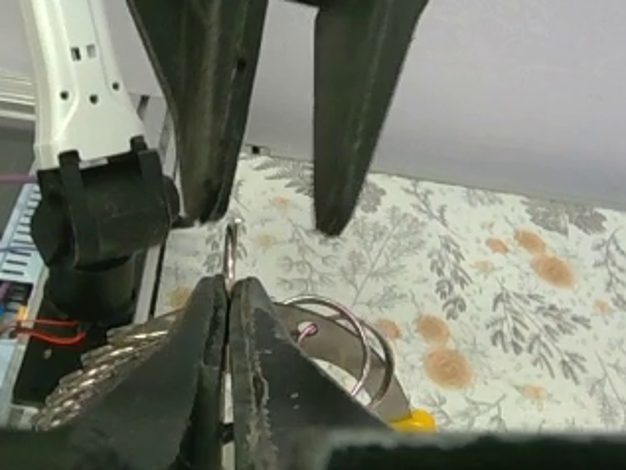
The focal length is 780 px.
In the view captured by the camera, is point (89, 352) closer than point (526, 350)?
Yes

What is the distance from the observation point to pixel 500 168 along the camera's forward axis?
88.7 cm

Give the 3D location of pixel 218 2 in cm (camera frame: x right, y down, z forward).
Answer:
(-1.8, -4.3, 14.0)

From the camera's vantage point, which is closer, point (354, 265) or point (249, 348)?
point (249, 348)

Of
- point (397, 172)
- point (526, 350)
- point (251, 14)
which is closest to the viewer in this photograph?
point (251, 14)

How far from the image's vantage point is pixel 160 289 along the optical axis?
61.6 centimetres

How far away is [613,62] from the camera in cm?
80.3

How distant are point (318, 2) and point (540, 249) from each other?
2.003ft

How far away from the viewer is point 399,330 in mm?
639

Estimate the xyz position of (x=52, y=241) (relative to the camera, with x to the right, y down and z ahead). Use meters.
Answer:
(-0.172, 0.005, 0.496)

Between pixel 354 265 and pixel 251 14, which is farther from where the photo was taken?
pixel 354 265

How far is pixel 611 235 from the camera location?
0.803 meters

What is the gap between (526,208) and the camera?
80.7 centimetres

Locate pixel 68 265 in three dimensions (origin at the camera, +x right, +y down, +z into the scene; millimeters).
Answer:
(-163, 20, 503)

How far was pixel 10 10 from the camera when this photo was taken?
28.90 inches

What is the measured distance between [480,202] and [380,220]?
0.400 feet

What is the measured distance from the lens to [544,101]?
2.727 feet

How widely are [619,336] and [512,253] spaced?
116 millimetres

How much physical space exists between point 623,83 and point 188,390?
2.693ft

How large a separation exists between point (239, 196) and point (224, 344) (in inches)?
24.35

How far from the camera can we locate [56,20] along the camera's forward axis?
45.4 centimetres

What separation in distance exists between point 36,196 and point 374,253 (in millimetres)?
303

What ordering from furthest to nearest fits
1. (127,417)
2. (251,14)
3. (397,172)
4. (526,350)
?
(397,172) > (526,350) > (251,14) > (127,417)
